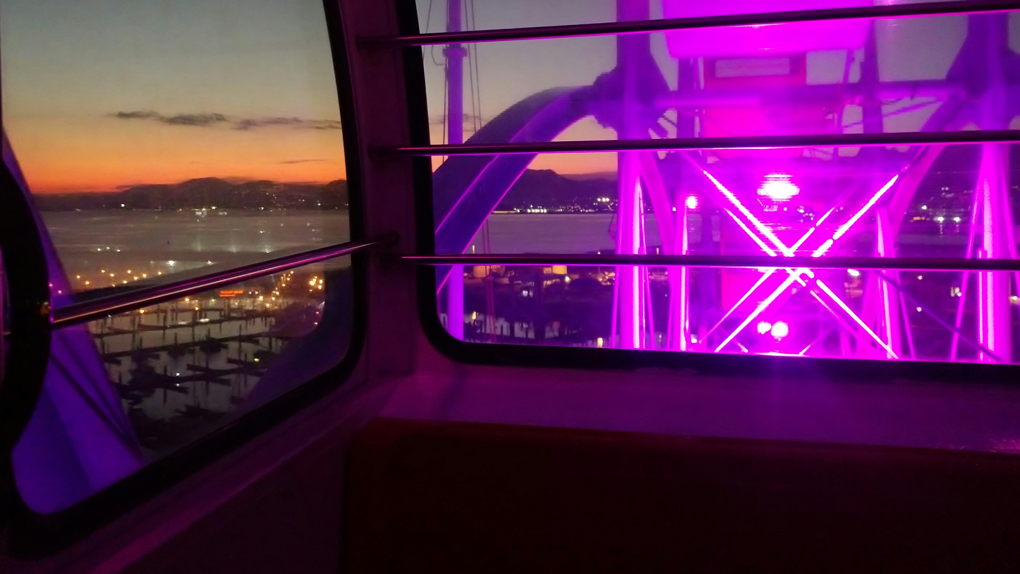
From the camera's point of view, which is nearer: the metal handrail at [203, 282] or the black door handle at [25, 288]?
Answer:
The black door handle
